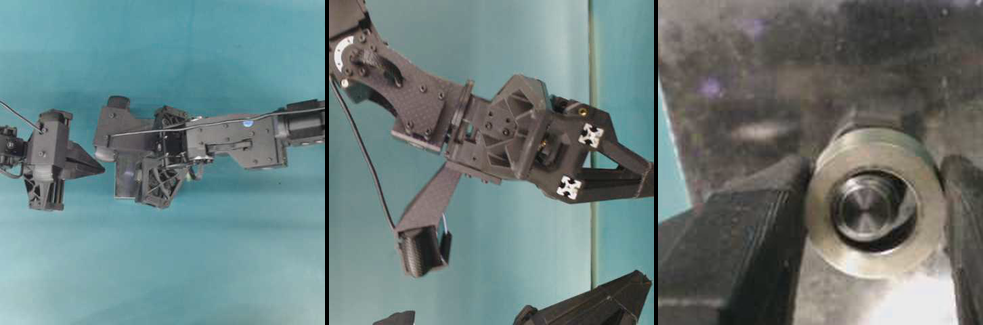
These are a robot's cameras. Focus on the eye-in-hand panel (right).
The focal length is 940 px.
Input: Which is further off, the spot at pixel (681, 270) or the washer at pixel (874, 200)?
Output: The washer at pixel (874, 200) lies farther out.
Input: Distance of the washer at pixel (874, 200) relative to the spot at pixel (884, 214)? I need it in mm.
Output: Around 3 mm.
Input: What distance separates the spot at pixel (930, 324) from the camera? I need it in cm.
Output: Looks like 22.0 cm.
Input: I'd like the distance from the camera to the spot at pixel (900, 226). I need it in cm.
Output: The depth is 16.7 cm.
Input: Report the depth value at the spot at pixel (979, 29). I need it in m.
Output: 0.205 m, roughly.
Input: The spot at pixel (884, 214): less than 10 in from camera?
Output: yes
